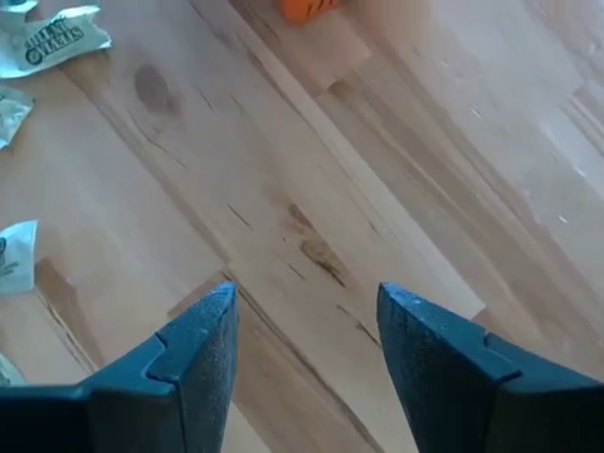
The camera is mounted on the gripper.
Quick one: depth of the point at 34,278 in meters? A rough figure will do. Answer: 0.20 metres
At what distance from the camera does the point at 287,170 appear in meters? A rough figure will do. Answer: 0.22 metres
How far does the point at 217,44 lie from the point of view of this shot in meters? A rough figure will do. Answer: 0.23 metres
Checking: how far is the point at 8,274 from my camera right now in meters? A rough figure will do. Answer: 0.20 metres
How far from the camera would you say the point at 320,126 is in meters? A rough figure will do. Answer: 0.23 metres
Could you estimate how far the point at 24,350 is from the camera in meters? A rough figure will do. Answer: 0.20 metres
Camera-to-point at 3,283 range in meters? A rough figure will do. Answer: 0.20 metres
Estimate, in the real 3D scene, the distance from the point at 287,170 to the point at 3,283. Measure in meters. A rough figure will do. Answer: 0.16 metres
